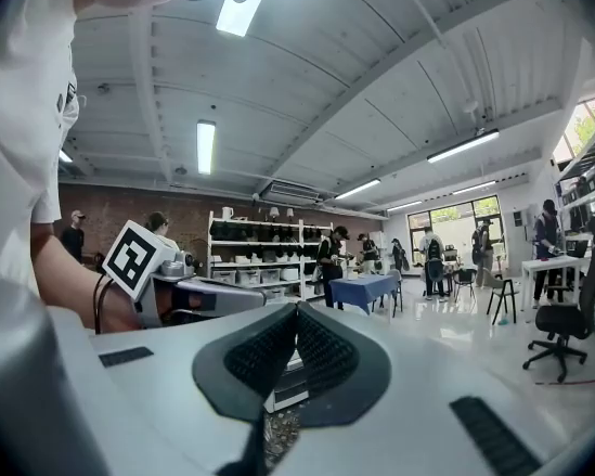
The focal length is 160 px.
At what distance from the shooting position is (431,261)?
2849 mm

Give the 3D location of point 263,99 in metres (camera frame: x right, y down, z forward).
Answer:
(-0.395, -1.569, 1.495)

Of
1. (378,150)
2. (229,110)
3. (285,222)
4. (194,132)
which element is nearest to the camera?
(229,110)

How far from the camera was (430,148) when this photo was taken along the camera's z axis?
2.15m

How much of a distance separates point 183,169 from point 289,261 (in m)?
2.73

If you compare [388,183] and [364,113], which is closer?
[364,113]

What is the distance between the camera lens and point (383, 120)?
1777 millimetres

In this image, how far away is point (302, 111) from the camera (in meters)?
1.70

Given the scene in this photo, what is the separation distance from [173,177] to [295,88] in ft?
10.15

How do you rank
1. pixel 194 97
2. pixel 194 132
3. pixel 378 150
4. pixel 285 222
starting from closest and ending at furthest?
pixel 194 97
pixel 194 132
pixel 378 150
pixel 285 222

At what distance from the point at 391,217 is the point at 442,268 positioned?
2803 mm

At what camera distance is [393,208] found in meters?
5.03

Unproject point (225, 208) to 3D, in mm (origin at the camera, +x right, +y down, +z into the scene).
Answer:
(-1430, -570, 3112)

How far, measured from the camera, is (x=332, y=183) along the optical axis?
3988 mm

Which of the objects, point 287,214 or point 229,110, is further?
point 287,214

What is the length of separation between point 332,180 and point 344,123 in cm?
191.6

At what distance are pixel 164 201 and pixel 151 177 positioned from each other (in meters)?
0.61

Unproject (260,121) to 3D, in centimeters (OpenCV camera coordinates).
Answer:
(-50.0, -152.9, 186.2)

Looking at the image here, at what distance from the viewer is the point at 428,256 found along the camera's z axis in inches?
115.94

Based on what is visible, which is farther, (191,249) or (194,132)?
(191,249)

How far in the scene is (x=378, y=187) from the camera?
4.04 metres

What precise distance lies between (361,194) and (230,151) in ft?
12.27

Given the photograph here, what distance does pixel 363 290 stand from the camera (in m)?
1.92
